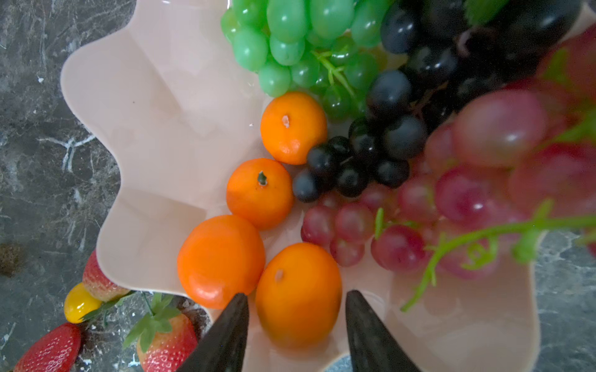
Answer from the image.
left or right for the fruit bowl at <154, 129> left
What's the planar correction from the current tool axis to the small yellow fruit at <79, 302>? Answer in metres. left: 0.187 metres and down: 0.078 metres
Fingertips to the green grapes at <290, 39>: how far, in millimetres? approximately 109 millimetres
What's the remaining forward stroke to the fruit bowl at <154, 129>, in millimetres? approximately 75 millimetres
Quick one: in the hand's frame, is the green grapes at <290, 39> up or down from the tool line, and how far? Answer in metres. up: 0.100 metres
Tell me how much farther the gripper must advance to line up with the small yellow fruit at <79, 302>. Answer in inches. approximately 2.3 inches
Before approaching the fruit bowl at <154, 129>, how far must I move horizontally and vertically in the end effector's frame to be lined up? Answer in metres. left: 0.091 metres and up: 0.057 metres
